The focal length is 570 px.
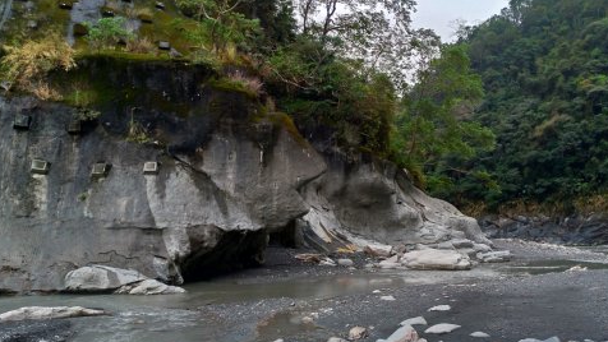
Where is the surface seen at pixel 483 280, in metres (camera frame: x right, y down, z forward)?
(4.02, 2.45, 12.52)

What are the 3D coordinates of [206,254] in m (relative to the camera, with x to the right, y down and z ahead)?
(-2.38, 2.04, 13.99)

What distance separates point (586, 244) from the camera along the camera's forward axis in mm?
40453

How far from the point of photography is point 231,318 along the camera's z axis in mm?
8983

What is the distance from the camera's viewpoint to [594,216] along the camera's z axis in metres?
43.5

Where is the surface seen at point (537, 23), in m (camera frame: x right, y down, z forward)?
(31.48, -19.93, 75.18)

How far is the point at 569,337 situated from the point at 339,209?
16.3 m

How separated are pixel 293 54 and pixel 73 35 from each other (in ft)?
24.6

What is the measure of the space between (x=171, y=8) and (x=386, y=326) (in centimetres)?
1576

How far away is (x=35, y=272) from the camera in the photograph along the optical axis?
12.0 m

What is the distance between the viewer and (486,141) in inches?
1307

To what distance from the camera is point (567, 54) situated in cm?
6076

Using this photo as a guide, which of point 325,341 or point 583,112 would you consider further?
point 583,112

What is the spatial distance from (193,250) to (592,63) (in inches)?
2074

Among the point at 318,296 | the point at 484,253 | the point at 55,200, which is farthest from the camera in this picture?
the point at 484,253

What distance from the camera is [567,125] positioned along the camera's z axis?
48.5 m

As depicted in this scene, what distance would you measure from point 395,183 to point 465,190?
1206 inches

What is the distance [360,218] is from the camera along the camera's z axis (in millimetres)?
22995

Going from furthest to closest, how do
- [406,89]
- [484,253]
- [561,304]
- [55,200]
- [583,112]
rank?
1. [583,112]
2. [406,89]
3. [484,253]
4. [55,200]
5. [561,304]

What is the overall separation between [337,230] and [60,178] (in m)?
10.7

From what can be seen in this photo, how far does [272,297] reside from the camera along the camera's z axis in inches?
432

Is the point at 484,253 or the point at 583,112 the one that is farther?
the point at 583,112

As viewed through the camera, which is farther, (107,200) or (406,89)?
(406,89)
